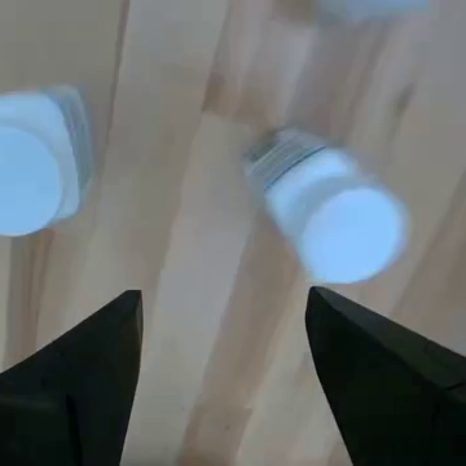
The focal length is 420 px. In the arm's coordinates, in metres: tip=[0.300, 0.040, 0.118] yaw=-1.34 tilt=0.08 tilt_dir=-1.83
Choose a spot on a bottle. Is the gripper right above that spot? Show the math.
Bottle: at (338, 214)
Spot straight below the gripper: (191, 178)
Error right in the image ≈ 0.047 m
Error up in the image ≈ 0.007 m (measured parallel to the ground, though from here the point appears below the landing spot)
Image right, in the arm's axes = (cos(yaw), sin(yaw)) = (cos(-1.34), sin(-1.34)) = (0.229, -0.973)
Image up, in the arm's axes = (-sin(yaw), cos(yaw)) = (0.973, 0.229)
Move = error right × image right + error up × image up = 0.047 × (0.229, -0.973) + 0.007 × (0.973, 0.229) = (0.018, -0.044) m
Goal = tip + move = (0.300, 0.040) + (0.018, -0.044) = (0.318, -0.004) m
Length of the move = √(0.018² + (-0.044)²) = 0.048 m
Lined up (within 0.02 m)? 0.048 ≥ 0.02, so no
